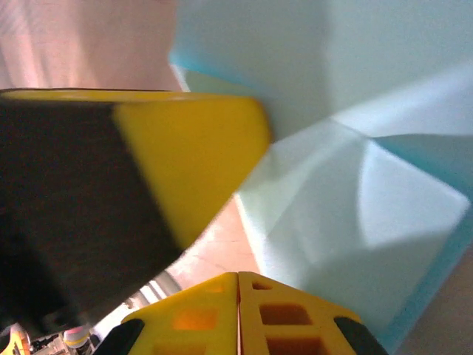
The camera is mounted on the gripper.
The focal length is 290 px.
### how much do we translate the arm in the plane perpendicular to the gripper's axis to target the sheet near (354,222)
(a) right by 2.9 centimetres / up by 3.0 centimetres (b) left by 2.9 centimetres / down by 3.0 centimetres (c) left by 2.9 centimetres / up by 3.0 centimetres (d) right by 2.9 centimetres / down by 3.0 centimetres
a

